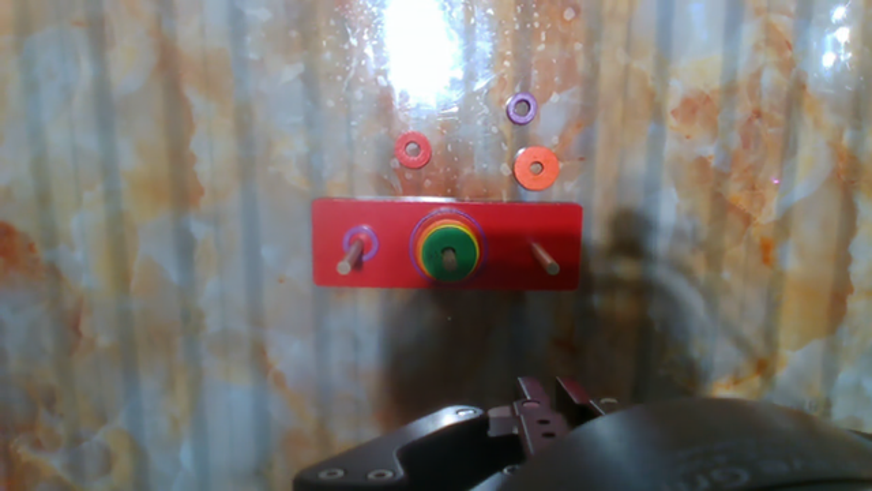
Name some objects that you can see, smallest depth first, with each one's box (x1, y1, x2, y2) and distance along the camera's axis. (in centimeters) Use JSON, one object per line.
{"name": "green ring", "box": [421, 226, 478, 282], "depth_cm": 37.5}
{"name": "red ring", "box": [394, 131, 432, 169], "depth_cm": 40.5}
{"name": "orange ring", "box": [514, 146, 560, 191], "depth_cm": 40.7}
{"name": "red peg board", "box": [312, 199, 583, 291], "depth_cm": 41.1}

